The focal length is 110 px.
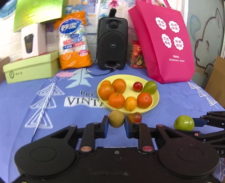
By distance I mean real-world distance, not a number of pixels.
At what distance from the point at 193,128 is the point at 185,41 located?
0.49 meters

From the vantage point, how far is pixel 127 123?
121mm

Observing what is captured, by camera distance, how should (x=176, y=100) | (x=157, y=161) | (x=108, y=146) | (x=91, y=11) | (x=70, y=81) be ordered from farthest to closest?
1. (x=91, y=11)
2. (x=70, y=81)
3. (x=176, y=100)
4. (x=108, y=146)
5. (x=157, y=161)

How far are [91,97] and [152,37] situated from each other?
31.4cm

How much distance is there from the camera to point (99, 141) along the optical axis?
18.0 centimetres

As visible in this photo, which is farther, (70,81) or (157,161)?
(70,81)

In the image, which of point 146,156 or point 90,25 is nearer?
point 146,156

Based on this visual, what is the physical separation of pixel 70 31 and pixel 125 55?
264 mm

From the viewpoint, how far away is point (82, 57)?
42.2 centimetres

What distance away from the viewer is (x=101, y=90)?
275mm

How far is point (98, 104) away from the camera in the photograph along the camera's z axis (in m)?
0.27

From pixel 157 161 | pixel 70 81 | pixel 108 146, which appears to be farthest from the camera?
pixel 70 81

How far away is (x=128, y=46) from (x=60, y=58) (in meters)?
0.33

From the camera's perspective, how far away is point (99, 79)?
0.37m

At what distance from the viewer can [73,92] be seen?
0.963 feet

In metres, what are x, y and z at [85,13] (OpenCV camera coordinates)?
(-0.152, -0.388, 0.384)

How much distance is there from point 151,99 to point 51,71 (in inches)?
14.42

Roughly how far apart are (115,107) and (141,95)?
0.08 meters

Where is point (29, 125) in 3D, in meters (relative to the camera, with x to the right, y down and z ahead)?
(-0.201, 0.074, 0.169)

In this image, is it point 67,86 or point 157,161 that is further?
point 67,86

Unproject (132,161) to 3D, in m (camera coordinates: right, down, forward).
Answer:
(0.009, 0.038, 0.049)

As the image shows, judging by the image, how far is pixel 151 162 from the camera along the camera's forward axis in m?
0.05

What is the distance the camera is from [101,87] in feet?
0.91
